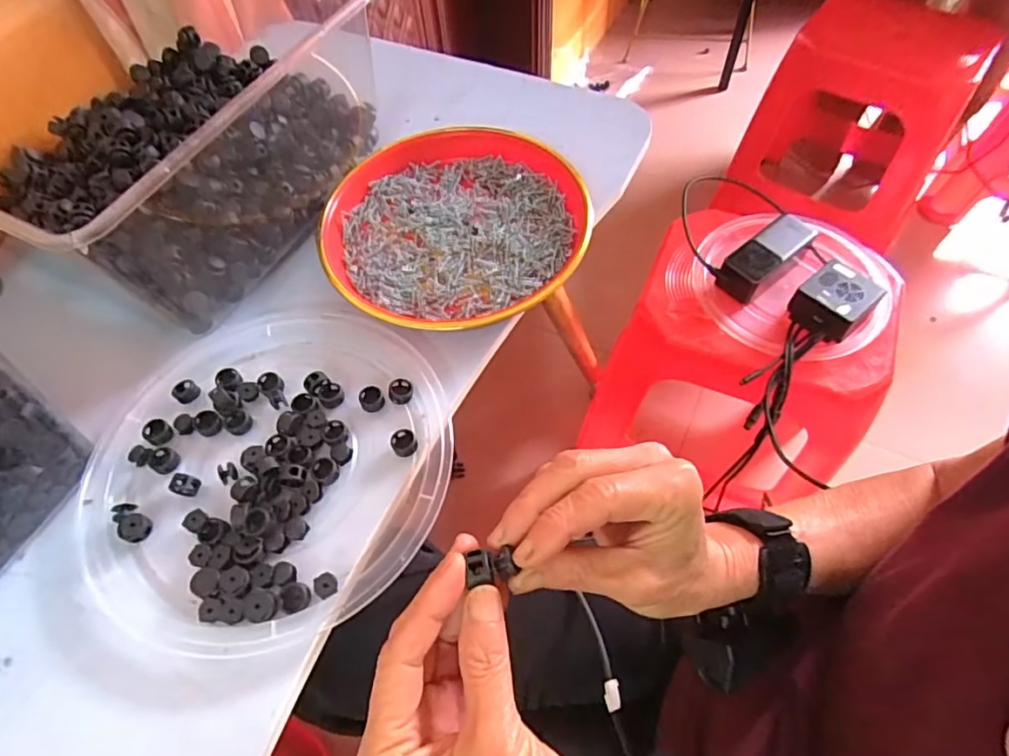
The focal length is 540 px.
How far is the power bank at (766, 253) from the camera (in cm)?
70.6
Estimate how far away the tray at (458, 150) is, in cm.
45.9
